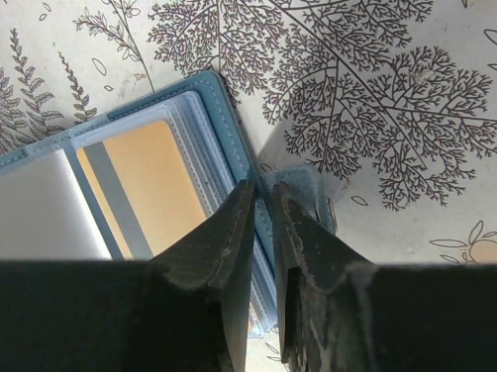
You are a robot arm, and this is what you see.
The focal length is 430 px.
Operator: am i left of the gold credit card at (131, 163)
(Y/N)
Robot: N
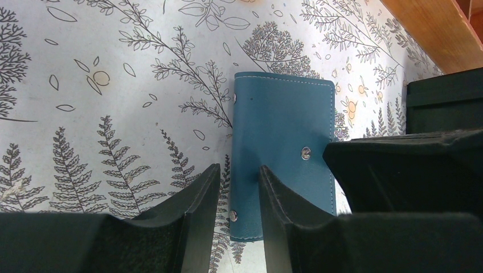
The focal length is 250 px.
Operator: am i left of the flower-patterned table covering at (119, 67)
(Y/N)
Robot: N
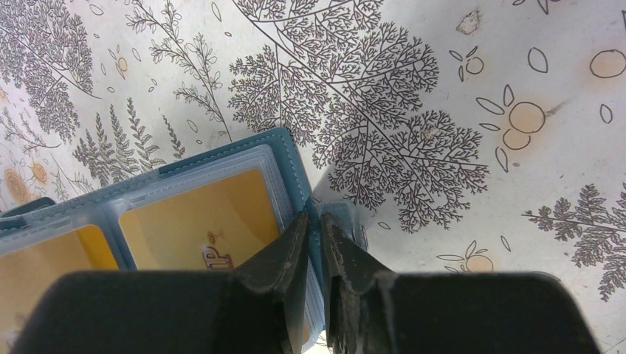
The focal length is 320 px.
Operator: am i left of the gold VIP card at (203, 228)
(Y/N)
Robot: N
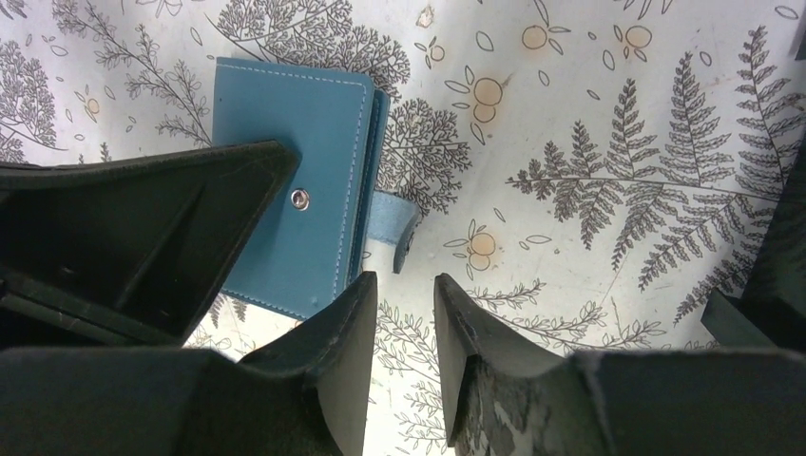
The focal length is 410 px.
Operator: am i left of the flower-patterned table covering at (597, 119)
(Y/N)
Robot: Y
